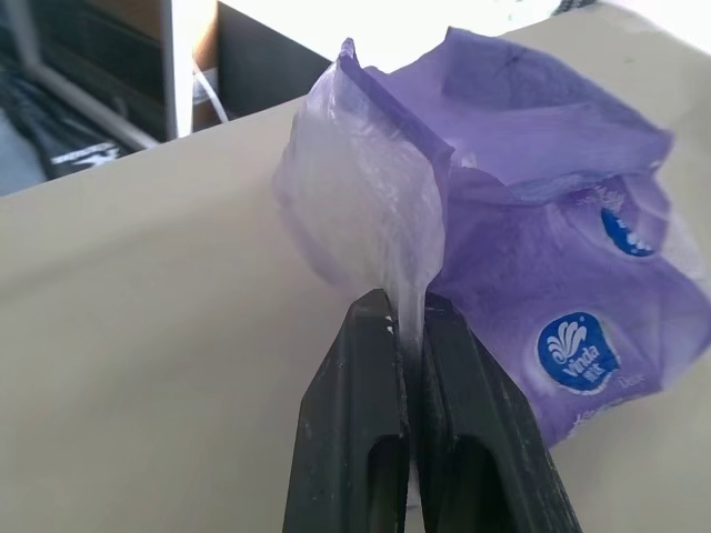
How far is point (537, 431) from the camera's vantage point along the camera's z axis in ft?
0.203

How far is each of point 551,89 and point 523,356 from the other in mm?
82

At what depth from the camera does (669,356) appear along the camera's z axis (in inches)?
4.84

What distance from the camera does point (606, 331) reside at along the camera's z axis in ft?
0.381

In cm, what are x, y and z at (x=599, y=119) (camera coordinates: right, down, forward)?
(7.5, -4.6, 13.4)

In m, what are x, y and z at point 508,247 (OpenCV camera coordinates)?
(0.039, -0.005, 0.113)

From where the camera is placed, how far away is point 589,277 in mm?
118

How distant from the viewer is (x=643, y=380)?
0.118m

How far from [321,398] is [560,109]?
118 millimetres

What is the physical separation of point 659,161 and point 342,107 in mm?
105

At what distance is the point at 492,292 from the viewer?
0.367ft

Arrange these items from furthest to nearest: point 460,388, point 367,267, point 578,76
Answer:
point 578,76 > point 367,267 > point 460,388

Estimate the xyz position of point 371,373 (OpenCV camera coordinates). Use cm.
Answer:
(0.2, 1.6, 6.5)

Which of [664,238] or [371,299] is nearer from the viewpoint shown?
[371,299]

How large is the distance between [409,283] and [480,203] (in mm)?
38

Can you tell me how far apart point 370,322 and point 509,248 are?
56 millimetres

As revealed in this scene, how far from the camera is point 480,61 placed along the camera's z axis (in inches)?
5.05

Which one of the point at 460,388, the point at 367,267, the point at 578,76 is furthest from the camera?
the point at 578,76

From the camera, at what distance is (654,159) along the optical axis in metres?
0.135

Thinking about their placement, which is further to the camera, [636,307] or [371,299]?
[636,307]

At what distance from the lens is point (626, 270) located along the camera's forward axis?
12.1 centimetres

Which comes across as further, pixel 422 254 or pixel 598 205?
pixel 598 205
